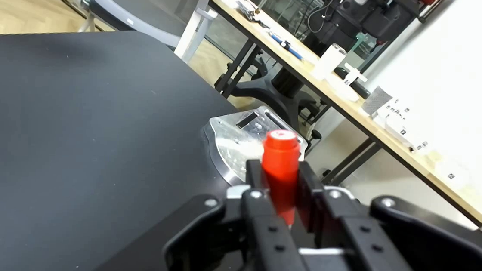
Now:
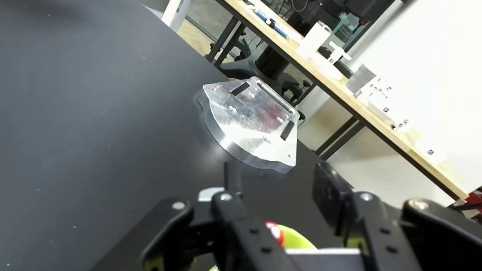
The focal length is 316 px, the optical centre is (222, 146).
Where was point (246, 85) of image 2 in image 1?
[254, 115]
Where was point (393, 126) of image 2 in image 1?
[411, 149]
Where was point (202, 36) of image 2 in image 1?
[220, 55]
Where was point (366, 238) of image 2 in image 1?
on the gripper
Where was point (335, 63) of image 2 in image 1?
[351, 84]
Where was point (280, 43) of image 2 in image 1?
[294, 65]
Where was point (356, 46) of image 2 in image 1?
[372, 67]
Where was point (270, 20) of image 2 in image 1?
[285, 43]
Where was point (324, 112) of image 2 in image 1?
[340, 132]
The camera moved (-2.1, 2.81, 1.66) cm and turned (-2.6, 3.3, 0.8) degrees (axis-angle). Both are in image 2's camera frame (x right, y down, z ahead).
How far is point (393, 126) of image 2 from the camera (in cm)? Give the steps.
Match in image 1: (411, 149)
Lens distortion: small
Without the rotation = (411, 149) rotated by (2.6, -3.3, -0.8) degrees = (387, 132)
Disparity in x = 387 − 393 = -6 px, too small to triangulate
Depth ≈ 157.2 cm
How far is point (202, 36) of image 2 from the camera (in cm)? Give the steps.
Match in image 1: (220, 55)
Lens distortion: small
Without the rotation = (220, 55) rotated by (2.6, -3.3, -0.8) degrees = (200, 39)
Disparity in y = 39 − 36 = 3 px, too small to triangulate
Depth ≈ 318.7 cm
